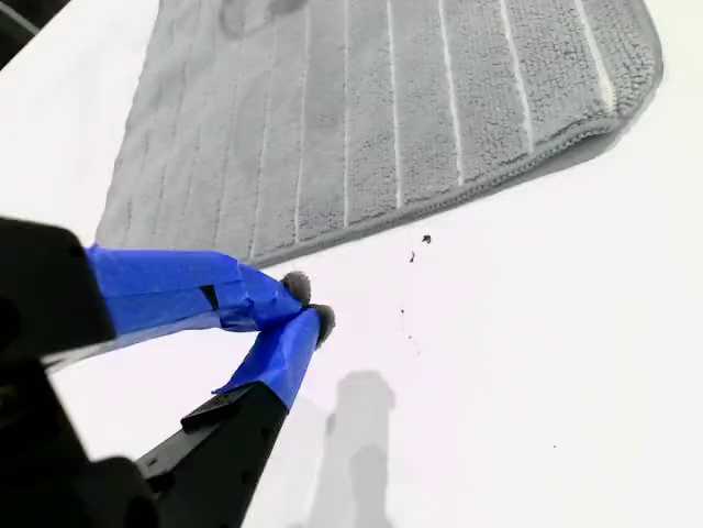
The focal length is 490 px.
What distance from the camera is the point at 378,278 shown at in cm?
19.2

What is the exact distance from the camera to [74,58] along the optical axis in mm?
527

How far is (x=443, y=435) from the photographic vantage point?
0.504ft

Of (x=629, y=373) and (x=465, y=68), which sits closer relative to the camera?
(x=629, y=373)

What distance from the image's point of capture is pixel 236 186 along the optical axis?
269 mm

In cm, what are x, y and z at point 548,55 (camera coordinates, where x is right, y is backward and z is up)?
(7.0, -18.2, 7.6)

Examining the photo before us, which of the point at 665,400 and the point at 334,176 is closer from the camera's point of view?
the point at 665,400

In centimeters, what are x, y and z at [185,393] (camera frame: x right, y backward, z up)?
(-7.6, -22.2, -5.8)

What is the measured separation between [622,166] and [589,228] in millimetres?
22

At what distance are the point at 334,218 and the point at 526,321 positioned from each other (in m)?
0.096

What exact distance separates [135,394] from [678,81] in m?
0.254

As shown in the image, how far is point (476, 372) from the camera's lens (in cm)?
15.6

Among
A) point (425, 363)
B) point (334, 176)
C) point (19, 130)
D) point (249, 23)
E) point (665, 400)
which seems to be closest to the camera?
point (665, 400)

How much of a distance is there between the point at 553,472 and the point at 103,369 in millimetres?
229

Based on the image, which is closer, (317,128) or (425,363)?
(425,363)

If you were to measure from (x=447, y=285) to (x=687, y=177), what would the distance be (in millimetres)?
77

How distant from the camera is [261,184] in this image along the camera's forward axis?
25.7cm

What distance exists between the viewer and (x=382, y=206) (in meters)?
0.203

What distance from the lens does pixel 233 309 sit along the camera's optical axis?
0.336 feet

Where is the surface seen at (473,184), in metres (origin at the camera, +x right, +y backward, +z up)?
(0.043, -0.180, 0.029)

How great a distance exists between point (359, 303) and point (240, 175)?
4.78 inches

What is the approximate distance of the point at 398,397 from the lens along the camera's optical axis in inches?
6.57

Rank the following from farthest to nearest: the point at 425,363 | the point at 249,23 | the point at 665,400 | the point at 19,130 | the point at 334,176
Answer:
1. the point at 19,130
2. the point at 249,23
3. the point at 334,176
4. the point at 425,363
5. the point at 665,400
